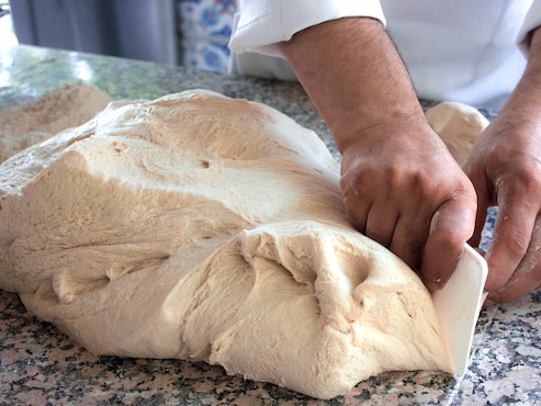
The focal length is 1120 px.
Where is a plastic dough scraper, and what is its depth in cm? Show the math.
Location: (461, 306)
Opposite edges: (453, 371), (470, 246)
Span in pixels = sqrt((470 - 453)^2 + (371 - 246)^2) = 126 px
Real span: about 9.6 cm
Distance from the camera = focal length * real span / span in pixels = 1120 * 9.6 / 126 = 85.3 cm
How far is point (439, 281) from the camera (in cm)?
86.6
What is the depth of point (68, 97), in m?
1.216
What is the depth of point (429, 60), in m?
1.288
